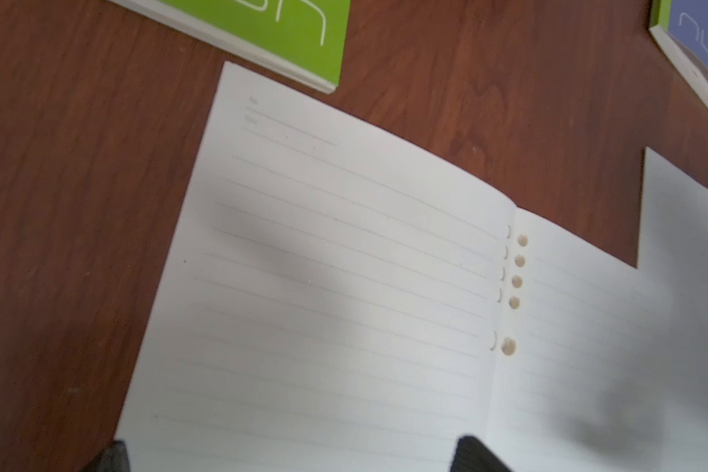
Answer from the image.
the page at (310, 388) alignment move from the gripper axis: Right: 0.2 inches, down: 0.8 inches.
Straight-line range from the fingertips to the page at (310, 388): 1.6 inches.
